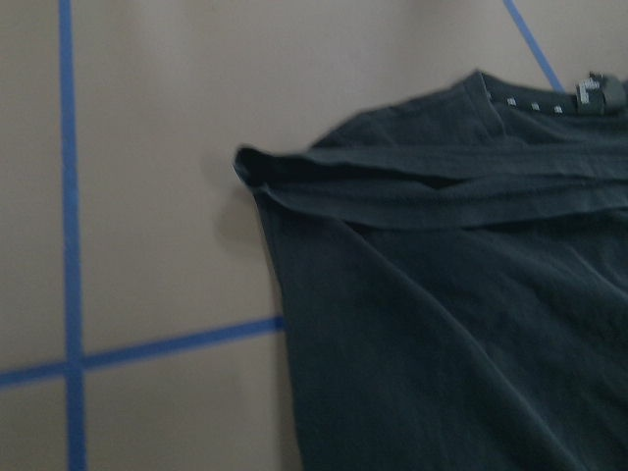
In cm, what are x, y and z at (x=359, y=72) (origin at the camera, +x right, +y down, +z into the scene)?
(3.8, -14.1, 38.8)

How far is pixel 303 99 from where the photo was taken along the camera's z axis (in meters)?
0.370

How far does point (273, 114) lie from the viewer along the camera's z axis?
0.361 m

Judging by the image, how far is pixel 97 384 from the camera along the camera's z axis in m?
0.266

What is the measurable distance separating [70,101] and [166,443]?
25.8 centimetres

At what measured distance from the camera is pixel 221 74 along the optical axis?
1.221 ft

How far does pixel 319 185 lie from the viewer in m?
0.326

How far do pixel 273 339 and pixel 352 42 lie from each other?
10.57 inches

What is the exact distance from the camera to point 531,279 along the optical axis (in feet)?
1.007

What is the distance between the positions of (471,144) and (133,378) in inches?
11.25

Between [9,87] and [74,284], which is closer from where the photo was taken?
[74,284]

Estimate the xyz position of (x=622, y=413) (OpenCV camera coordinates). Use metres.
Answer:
(0.189, 0.107, 0.277)

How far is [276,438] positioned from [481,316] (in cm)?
14.9

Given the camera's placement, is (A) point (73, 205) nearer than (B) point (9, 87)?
Yes

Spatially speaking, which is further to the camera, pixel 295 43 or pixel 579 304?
pixel 295 43

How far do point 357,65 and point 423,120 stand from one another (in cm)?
8.3

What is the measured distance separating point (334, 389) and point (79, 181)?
22.4 centimetres

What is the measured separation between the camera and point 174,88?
361 mm

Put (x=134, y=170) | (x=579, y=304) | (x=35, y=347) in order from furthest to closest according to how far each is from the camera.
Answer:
(x=134, y=170) → (x=579, y=304) → (x=35, y=347)

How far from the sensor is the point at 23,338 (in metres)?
0.272

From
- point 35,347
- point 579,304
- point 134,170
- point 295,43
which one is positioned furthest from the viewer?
point 295,43

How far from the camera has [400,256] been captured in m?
0.311

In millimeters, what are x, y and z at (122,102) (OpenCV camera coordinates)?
(-148, -104, 351)
